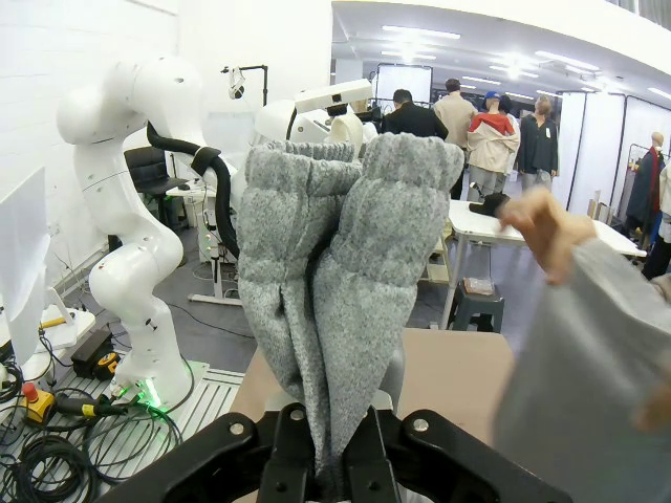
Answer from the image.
<question>how about the spot at pixel <366, 469>, is it farther than 0.04 metres from the camera
True or false?</question>
<answer>True.</answer>
<question>Along the viewing direction, how far away is the spot at pixel <386, 73>? A rough figure will do.</question>
<answer>About 5.6 metres.</answer>
<question>The spot at pixel <210, 66> or the spot at pixel <488, 434>: which one is farther away from the camera?</question>
<answer>The spot at pixel <210, 66>.</answer>
